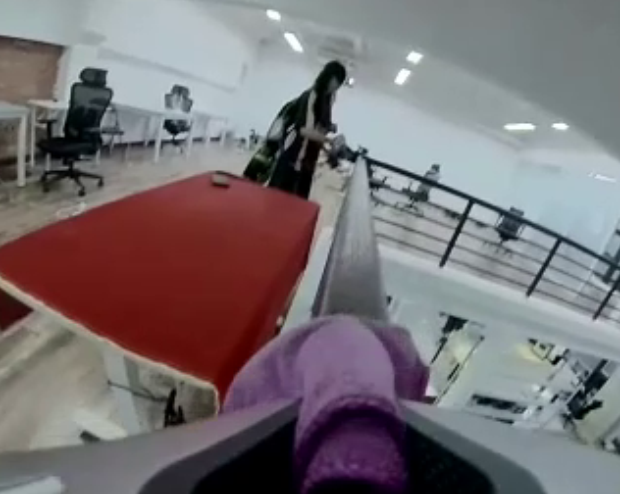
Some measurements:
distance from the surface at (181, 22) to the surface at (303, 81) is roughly 314 cm
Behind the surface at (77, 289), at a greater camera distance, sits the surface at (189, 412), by 64 cm.
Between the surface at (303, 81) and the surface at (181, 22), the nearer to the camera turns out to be the surface at (181, 22).
